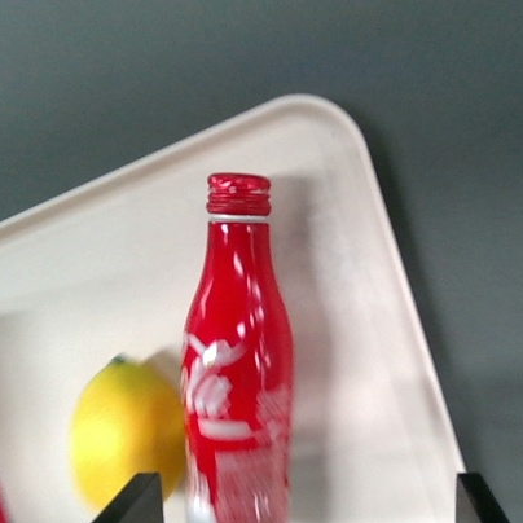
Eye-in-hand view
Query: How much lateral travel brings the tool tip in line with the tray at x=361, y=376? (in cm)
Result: Measured sideways from the fingers, the position of the tray is 2.3 cm to the right.
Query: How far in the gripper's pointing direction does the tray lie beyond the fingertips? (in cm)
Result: To be level with the tray, the gripper must still advance 10.1 cm.
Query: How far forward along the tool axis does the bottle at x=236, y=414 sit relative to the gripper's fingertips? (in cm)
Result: Only counting the approach direction, the bottle is forward of the fingertip plane by 6.1 cm.
